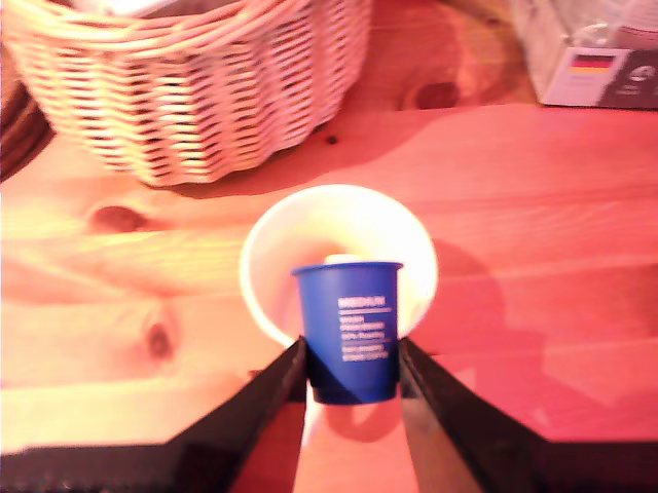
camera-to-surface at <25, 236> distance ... 29.6 cm
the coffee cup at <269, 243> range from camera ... 21.6 cm
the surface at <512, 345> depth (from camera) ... 26.2 cm
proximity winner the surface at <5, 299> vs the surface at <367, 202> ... The surface at <367, 202>
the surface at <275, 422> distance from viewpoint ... 8.9 cm
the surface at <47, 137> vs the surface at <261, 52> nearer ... The surface at <261, 52>
